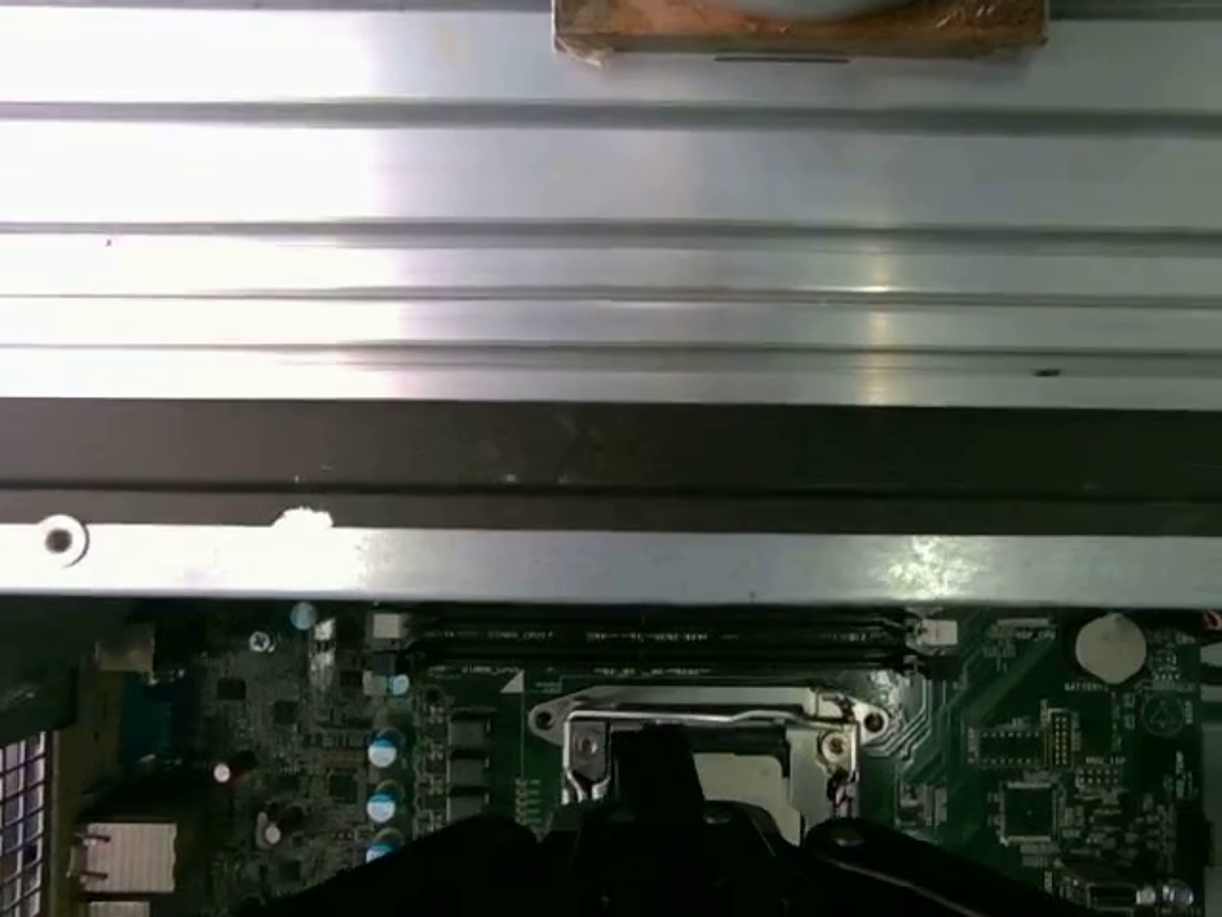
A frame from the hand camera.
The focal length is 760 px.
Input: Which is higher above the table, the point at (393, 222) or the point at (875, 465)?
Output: point at (875, 465)
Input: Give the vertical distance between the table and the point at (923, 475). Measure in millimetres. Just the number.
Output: 183
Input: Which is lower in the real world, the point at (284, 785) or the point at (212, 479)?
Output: point at (284, 785)
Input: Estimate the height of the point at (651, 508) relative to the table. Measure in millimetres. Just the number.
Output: 182
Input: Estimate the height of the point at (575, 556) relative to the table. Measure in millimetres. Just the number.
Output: 182
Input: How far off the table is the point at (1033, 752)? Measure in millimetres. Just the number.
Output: 40
